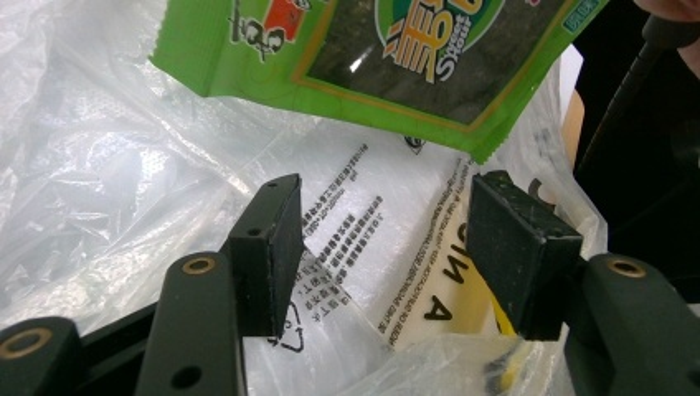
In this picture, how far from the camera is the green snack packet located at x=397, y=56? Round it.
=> about 13 cm
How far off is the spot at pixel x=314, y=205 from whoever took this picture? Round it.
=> about 15 cm
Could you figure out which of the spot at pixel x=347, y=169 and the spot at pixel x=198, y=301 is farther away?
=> the spot at pixel x=347, y=169
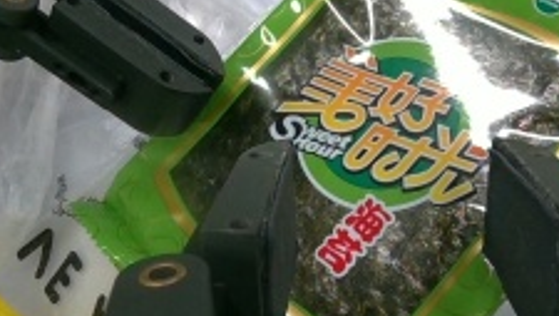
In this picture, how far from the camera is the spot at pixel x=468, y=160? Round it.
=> about 13 cm
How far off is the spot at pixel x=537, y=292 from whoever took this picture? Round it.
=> about 7 cm
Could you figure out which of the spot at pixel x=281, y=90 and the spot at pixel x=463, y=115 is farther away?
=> the spot at pixel x=281, y=90
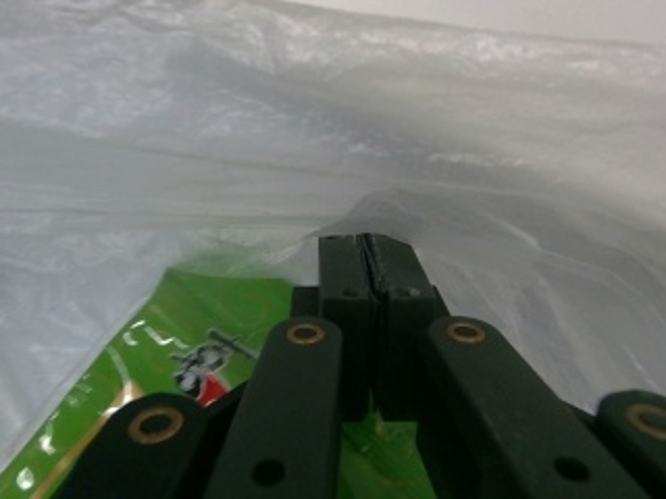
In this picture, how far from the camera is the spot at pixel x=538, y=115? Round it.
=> about 12 cm
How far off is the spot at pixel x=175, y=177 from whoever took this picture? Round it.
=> about 13 cm
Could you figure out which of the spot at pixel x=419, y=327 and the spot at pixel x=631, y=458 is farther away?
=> the spot at pixel x=419, y=327
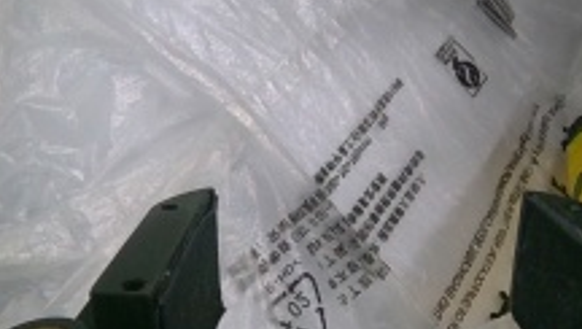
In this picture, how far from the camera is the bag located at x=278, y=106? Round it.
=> about 17 cm
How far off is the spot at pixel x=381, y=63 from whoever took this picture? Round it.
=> about 20 cm
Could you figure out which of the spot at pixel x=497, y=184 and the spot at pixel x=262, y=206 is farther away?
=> the spot at pixel x=497, y=184
